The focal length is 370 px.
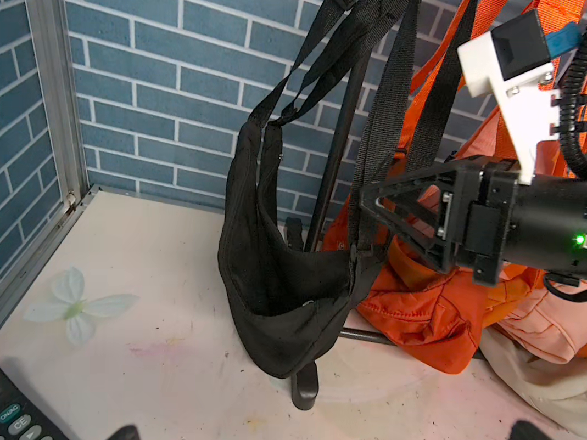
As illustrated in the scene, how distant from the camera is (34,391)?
387 millimetres

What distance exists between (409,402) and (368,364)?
66 millimetres

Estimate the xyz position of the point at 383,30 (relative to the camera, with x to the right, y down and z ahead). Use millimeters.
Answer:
(85, -165, 337)

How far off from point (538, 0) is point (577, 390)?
407mm

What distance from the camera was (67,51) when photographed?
0.551 m

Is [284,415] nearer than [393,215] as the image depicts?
No

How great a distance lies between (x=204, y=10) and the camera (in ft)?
1.700

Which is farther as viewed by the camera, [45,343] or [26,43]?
[26,43]

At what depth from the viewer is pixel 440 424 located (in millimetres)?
448

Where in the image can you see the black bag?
[283, 298]

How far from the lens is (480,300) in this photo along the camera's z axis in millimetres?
369

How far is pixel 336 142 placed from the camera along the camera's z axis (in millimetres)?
406

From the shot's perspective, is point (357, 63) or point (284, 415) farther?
point (284, 415)

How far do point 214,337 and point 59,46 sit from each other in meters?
0.424

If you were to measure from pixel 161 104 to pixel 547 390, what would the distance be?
0.658m

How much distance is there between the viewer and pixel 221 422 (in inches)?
15.76

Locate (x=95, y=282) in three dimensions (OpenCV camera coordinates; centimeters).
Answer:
(-24.8, 7.5, 49.6)

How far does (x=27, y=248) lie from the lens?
22.47 inches
